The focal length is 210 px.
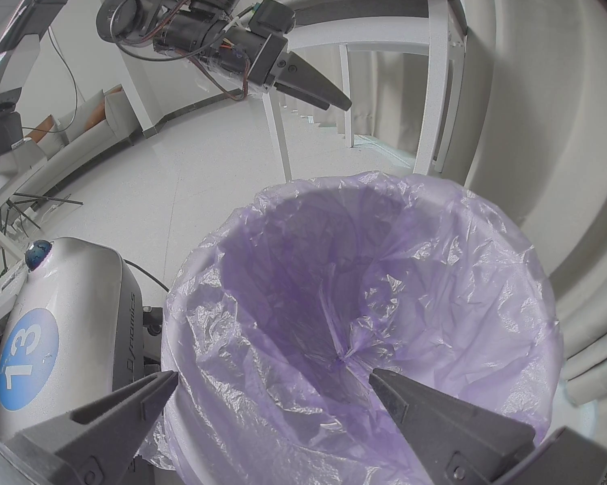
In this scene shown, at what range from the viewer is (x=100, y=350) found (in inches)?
4.11

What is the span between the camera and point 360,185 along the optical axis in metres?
0.173

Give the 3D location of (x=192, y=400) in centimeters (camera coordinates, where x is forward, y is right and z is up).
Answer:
(7.2, -5.0, -7.3)

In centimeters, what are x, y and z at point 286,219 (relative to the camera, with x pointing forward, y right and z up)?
(17.7, -1.4, 1.9)

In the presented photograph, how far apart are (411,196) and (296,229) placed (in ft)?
0.327

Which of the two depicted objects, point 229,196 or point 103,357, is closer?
point 103,357

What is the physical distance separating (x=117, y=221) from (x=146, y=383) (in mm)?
926

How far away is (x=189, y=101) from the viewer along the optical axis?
2083 millimetres

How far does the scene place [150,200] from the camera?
0.719 metres

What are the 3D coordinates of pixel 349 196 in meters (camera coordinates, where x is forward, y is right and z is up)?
(0.178, 0.039, 0.039)

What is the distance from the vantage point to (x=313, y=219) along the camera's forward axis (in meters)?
0.186

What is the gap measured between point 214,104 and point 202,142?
1500mm

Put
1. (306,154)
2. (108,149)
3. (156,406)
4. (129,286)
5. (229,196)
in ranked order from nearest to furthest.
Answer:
(156,406)
(129,286)
(229,196)
(306,154)
(108,149)

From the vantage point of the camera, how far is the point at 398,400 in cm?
6.6

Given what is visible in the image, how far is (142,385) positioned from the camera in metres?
0.054

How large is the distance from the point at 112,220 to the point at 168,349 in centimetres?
94.2

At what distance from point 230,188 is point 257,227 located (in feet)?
1.863

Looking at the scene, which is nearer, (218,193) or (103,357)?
(103,357)

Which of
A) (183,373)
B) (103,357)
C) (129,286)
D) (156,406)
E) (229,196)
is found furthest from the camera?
(229,196)

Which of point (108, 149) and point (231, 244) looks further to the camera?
point (108, 149)

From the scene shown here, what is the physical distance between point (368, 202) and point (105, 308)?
0.252 m

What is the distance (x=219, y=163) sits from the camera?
839mm

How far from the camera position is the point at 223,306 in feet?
0.346
